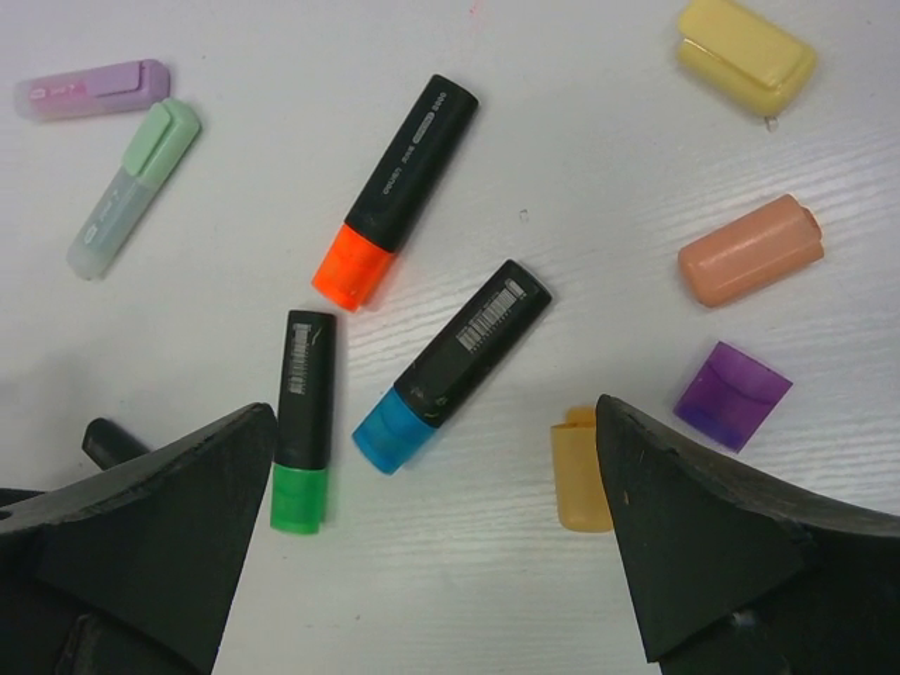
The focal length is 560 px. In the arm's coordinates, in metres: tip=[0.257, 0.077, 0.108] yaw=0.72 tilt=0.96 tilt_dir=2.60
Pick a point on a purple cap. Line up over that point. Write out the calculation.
Purple cap: pixel (733, 394)
Spot straight below the gripper: (525, 390)
Error right in the picture ~ 0.077 m
Error up in the picture ~ 0.000 m
Picture right, in the arm's axes = (cos(yaw), sin(yaw)) = (cos(0.72), sin(0.72)) = (0.752, 0.659)
Picture up, in the arm's axes = (-sin(yaw), cos(yaw)) = (-0.659, 0.752)
Move = error right * picture right + error up * picture up = 0.077 * (0.752, 0.659) + 0.000 * (-0.659, 0.752) = (0.058, 0.051) m
Goal = tip + move = (0.257, 0.077) + (0.058, 0.051) = (0.315, 0.128) m
Distance to move = sqrt(0.058**2 + 0.051**2) = 0.077 m
Lined up before the move (within 0.02 m)? 0.077 >= 0.02, so no
